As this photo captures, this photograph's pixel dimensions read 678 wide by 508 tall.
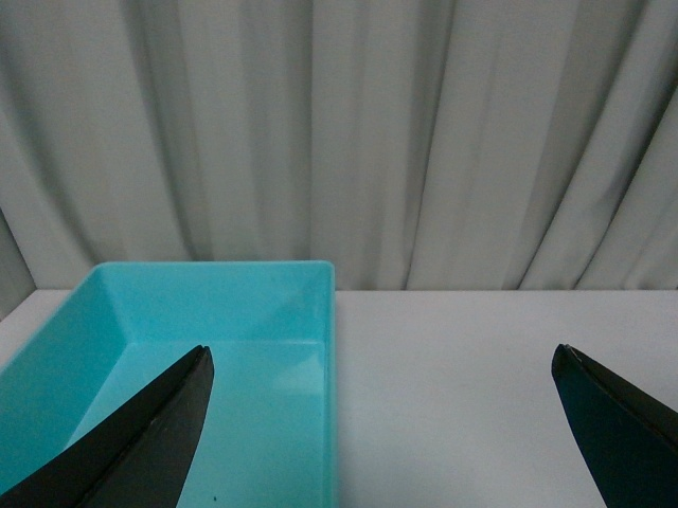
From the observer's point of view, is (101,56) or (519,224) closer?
(101,56)

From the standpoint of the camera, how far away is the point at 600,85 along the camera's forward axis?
0.44 m

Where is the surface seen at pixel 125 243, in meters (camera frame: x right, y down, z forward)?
(-0.257, -0.020, 0.507)

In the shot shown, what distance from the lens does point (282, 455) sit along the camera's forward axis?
35.3 centimetres

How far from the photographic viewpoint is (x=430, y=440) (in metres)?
0.38

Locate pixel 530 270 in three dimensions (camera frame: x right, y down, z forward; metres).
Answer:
(0.258, 0.014, 0.568)

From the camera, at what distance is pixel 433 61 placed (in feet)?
1.36

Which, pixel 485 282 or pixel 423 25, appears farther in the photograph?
pixel 485 282

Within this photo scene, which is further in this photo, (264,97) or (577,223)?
(577,223)

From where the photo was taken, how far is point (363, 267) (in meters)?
0.55

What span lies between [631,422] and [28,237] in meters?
0.60

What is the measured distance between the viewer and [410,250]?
0.54 meters

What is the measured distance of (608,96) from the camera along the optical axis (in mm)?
426

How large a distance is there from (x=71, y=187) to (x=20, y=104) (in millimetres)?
95

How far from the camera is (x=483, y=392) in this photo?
0.43m

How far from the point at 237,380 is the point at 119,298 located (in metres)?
0.15

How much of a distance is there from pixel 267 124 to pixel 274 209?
9.9 centimetres

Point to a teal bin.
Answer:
(211,276)
